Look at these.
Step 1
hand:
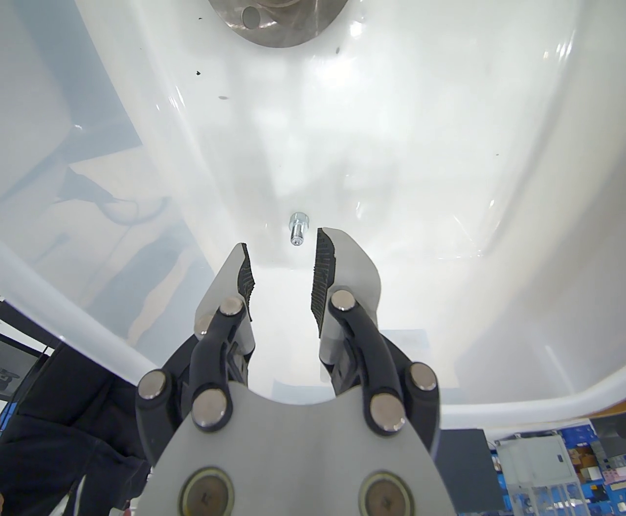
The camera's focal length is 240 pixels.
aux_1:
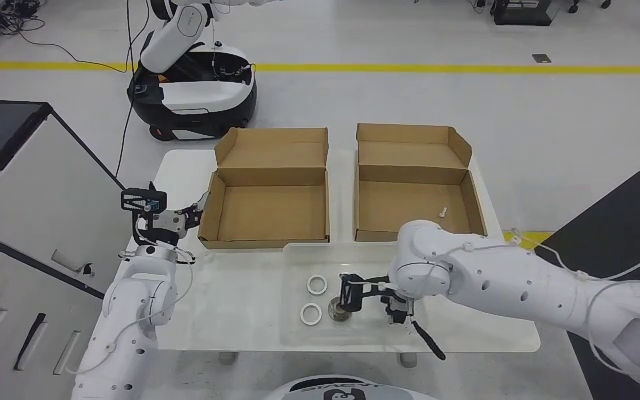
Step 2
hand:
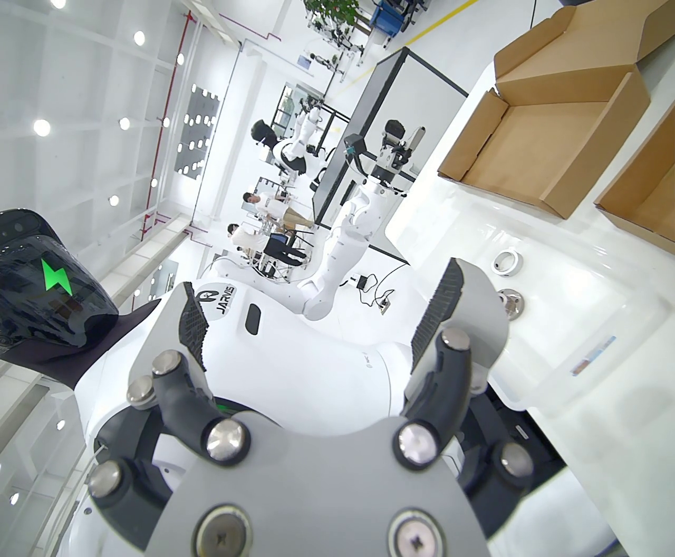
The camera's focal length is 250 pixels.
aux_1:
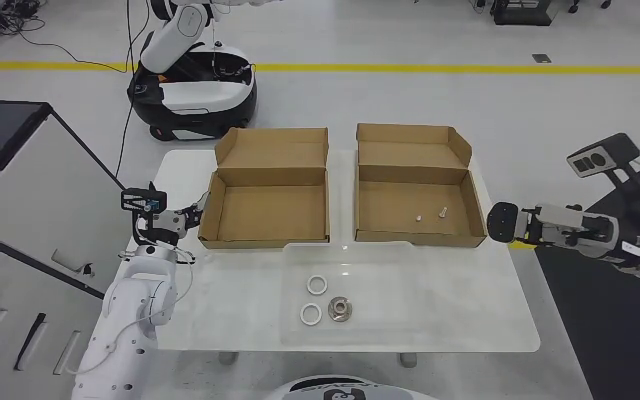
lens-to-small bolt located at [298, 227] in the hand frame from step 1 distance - 144 millimeters.
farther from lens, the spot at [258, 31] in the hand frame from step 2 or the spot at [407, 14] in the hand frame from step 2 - The spot at [258, 31] in the hand frame from step 2.
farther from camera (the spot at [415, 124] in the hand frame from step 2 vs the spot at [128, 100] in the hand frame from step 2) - The spot at [128, 100] in the hand frame from step 2.
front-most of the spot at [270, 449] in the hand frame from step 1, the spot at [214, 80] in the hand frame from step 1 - The spot at [270, 449] in the hand frame from step 1.
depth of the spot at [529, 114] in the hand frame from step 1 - 98 millimeters.
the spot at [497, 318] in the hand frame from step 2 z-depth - 82 millimeters.
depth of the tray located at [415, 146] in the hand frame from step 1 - 114 millimeters.
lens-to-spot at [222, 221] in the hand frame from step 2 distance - 6230 millimeters.
